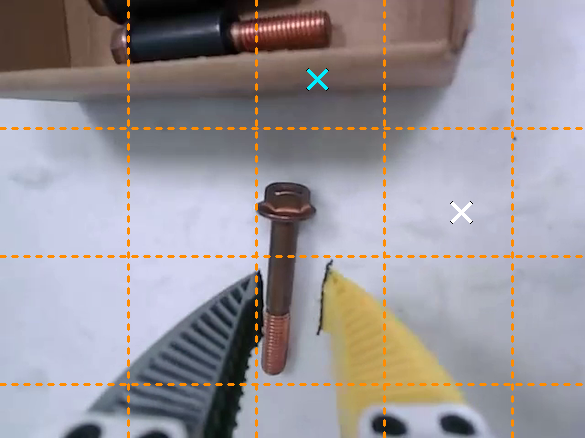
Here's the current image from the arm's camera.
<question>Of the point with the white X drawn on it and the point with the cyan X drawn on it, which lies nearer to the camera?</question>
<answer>point with the cyan X drawn on it</answer>
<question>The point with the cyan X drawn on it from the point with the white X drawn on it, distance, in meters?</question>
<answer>0.063</answer>
